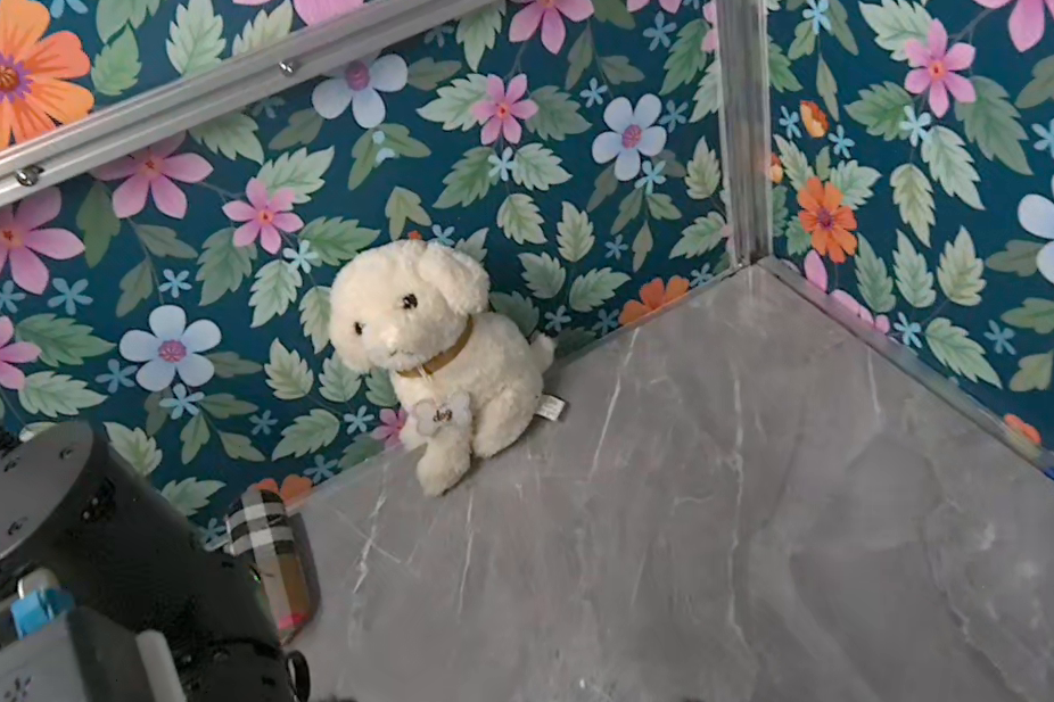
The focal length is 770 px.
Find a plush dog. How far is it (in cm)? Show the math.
Location: (416, 323)
Opposite edges: (379, 247), (507, 445)
Size in pixels = √((507 − 379)² + (445 − 247)²) = 236 px
Actual size ≈ 21.9 cm
Distance = focal length × actual size / size in pixels = 770 × 21.9 / 236 = 71.5 cm
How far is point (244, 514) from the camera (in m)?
0.739
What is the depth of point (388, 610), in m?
0.674
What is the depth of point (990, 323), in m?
0.640
